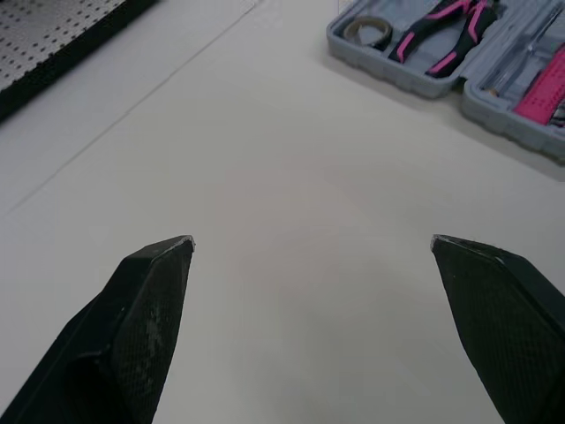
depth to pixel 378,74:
28 centimetres
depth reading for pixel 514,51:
26 centimetres
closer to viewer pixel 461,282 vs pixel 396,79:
pixel 461,282
